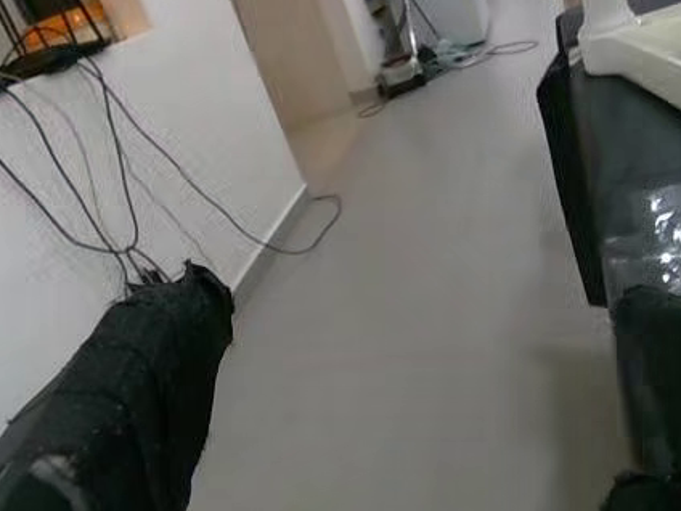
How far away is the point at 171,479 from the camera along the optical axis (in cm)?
8.3

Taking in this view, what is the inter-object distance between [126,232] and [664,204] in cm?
135.3

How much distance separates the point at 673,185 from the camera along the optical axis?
35.5 cm

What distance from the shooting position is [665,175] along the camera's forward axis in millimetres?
367

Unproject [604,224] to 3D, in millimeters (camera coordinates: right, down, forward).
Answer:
(145, -17, 352)

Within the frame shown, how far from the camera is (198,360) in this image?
9.5cm

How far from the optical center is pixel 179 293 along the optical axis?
3.78 inches

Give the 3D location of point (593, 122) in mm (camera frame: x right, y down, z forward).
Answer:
(195, -102, 487)

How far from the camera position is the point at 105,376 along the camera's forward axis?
0.254 ft

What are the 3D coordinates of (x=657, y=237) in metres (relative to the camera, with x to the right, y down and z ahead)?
(0.160, -0.009, 0.320)

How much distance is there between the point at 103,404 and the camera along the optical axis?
0.074 meters

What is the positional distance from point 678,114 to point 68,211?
4.067ft

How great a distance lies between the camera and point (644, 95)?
0.491 metres

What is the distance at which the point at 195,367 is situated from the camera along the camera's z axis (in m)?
0.094

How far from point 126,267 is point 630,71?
1238 millimetres
